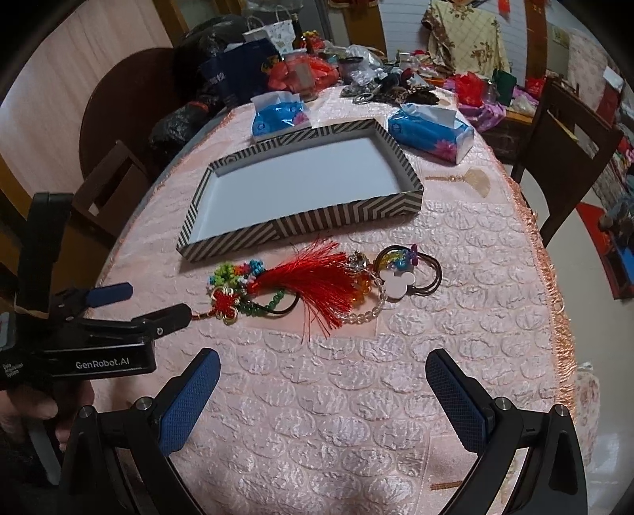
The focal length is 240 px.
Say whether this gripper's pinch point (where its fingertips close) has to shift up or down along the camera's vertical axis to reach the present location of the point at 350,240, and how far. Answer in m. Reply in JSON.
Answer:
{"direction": "up", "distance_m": 0.084}

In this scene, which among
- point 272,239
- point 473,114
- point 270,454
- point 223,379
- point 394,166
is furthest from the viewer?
point 473,114

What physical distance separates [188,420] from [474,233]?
1.039 feet

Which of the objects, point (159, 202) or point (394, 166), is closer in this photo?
point (394, 166)

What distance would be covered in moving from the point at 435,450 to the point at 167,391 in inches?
7.90

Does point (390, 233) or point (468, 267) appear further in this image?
point (390, 233)

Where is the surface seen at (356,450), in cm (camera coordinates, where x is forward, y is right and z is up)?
(17.0, 3.2, -14.4)

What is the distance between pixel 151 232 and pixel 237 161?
0.745 ft

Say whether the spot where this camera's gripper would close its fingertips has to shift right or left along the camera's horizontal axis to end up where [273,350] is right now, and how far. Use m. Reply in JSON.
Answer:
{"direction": "left", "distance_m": 0.046}

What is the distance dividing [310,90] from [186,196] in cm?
49.7

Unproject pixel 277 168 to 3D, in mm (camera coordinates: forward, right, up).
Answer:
(394, -73, 197)

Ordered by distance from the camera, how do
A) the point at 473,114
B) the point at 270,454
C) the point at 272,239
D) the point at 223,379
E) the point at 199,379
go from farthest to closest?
the point at 473,114 → the point at 272,239 → the point at 223,379 → the point at 270,454 → the point at 199,379

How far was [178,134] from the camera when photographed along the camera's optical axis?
715mm

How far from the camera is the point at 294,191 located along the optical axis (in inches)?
13.70

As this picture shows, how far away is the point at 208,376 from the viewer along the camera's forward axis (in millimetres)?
97

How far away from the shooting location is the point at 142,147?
74.8 centimetres

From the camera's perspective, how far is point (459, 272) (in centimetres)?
22.9

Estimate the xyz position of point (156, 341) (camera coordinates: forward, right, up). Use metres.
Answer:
(0.270, -0.219, -0.082)

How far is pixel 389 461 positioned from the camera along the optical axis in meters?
0.16

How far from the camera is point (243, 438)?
0.19 metres

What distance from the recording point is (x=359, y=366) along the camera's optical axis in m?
0.21

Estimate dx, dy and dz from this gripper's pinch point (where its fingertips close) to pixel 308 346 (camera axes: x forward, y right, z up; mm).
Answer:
(98, -11, -26)

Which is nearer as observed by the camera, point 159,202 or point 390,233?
point 390,233

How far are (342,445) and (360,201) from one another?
0.24m

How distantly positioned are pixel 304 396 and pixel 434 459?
0.13 m

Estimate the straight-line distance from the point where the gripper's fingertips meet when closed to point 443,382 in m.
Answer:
0.07

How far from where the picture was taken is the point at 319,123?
0.47 m
